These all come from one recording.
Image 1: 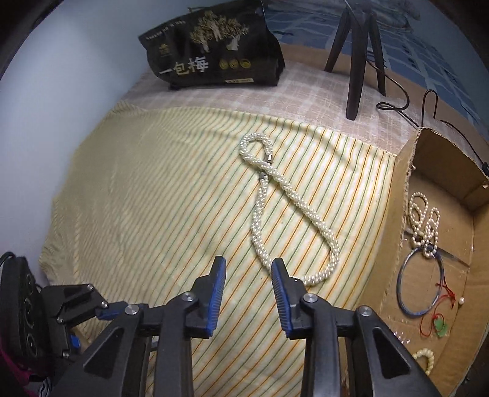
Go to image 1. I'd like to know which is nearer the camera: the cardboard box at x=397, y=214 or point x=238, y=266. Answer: the cardboard box at x=397, y=214
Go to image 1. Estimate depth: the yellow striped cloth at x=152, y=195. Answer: 219 mm
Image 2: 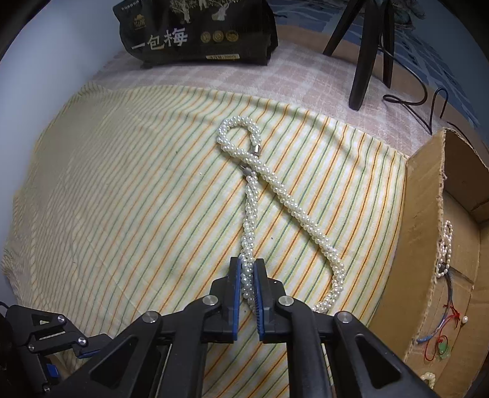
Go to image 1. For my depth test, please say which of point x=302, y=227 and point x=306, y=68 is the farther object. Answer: point x=306, y=68
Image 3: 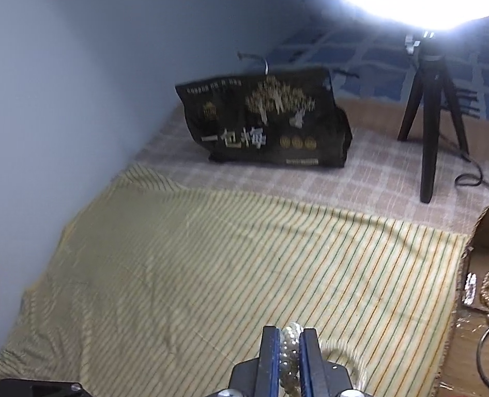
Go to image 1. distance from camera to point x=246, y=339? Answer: 144 mm
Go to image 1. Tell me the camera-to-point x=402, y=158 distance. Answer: 128 mm
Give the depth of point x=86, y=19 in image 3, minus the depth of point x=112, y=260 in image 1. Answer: 274 mm
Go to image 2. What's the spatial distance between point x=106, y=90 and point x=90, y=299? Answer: 322 mm
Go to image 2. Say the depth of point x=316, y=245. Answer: 126 mm
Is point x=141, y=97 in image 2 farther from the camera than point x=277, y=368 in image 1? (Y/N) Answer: Y
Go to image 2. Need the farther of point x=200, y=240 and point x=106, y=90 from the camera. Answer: point x=106, y=90
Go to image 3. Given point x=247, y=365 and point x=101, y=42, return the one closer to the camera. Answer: point x=247, y=365
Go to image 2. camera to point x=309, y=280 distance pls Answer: 117 mm
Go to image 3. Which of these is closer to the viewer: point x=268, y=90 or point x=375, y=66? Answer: point x=268, y=90
